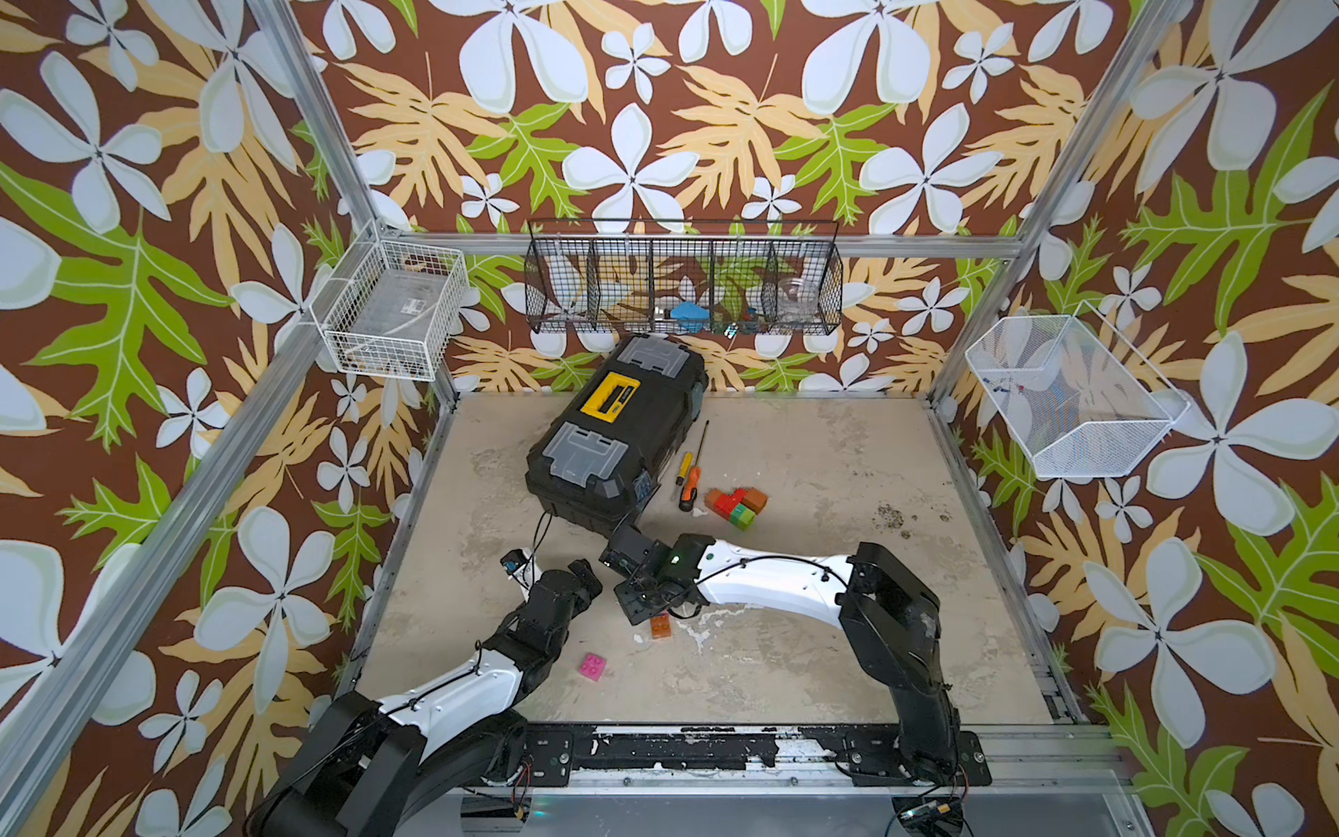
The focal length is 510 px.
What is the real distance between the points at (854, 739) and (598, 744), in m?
0.388
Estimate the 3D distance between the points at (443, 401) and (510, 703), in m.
0.840
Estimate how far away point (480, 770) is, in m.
0.616
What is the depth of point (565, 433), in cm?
91.9
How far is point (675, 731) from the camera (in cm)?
78.6
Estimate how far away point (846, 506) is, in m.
1.041
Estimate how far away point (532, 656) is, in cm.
65.9
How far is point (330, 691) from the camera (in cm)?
84.6
